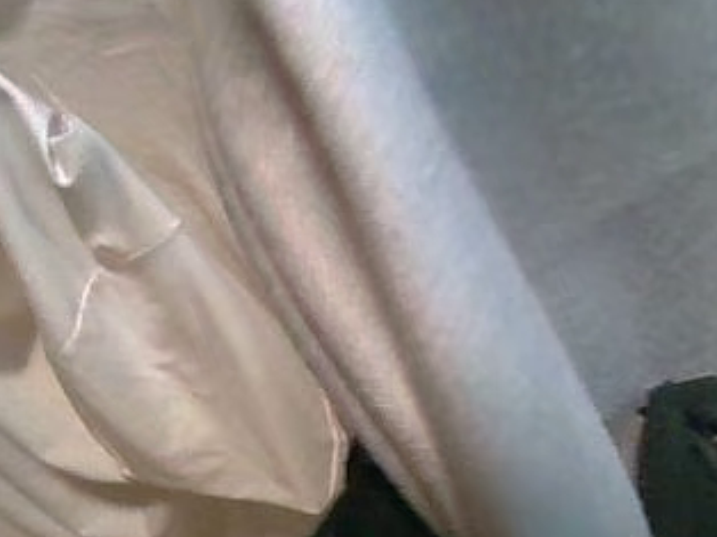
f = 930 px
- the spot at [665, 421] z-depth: 73 millimeters
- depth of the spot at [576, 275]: 81 millimeters
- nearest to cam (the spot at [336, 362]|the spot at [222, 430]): The spot at [336, 362]
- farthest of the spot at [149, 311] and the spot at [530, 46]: The spot at [149, 311]
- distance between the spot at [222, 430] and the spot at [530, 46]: 457 millimeters
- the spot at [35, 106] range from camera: 421 millimeters
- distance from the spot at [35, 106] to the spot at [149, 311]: 116 millimeters
